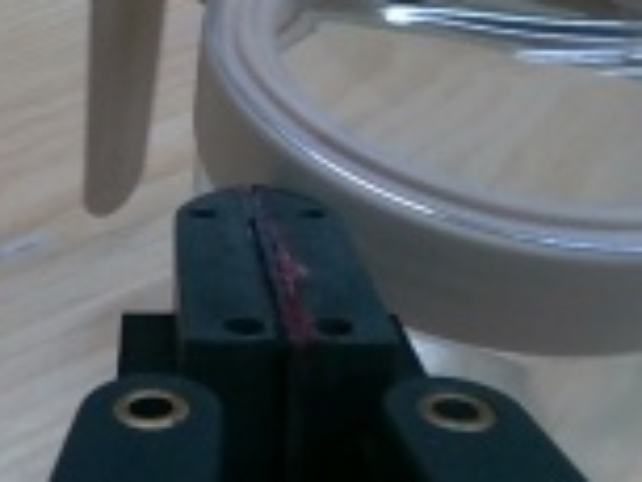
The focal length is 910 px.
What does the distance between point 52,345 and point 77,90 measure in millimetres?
94

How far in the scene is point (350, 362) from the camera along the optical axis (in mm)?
82

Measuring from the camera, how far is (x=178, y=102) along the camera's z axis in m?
0.257

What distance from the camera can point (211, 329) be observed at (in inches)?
3.23

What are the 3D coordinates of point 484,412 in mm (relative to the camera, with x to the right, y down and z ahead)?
(13, 14, 77)

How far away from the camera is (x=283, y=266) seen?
9.4 cm

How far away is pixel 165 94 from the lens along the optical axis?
0.258 meters

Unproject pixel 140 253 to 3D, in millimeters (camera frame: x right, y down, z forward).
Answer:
(-43, 3, 212)

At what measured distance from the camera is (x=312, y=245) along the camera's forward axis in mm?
99

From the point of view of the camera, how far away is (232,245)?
0.320ft

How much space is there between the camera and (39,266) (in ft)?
0.672

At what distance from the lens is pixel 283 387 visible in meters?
0.082

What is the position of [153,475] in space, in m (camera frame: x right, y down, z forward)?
(-0.012, 0.017, 0.064)
